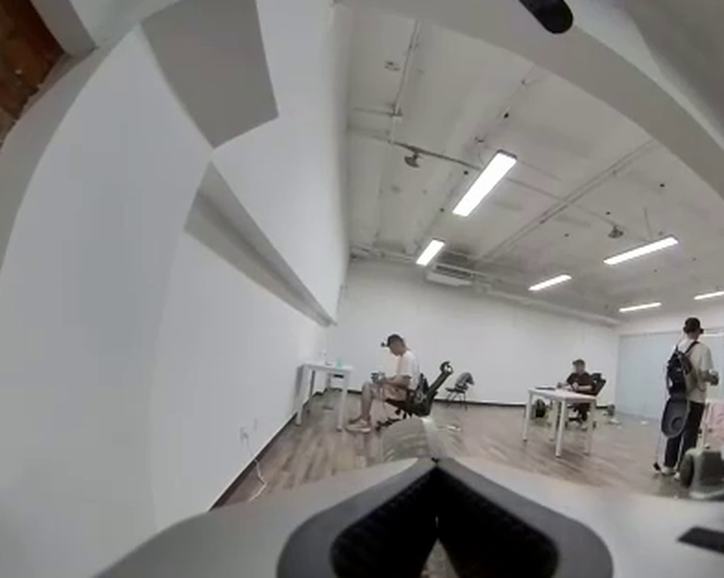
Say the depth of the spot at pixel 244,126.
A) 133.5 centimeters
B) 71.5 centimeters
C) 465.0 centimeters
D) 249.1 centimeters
B
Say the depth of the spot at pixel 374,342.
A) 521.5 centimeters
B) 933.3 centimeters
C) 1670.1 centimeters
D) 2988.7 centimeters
A
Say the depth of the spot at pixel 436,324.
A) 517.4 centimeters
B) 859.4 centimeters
A
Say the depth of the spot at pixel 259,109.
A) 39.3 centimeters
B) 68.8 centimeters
B
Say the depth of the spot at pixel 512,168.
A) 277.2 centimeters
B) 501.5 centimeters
A
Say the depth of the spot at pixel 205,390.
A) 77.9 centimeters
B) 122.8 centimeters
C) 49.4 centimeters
B
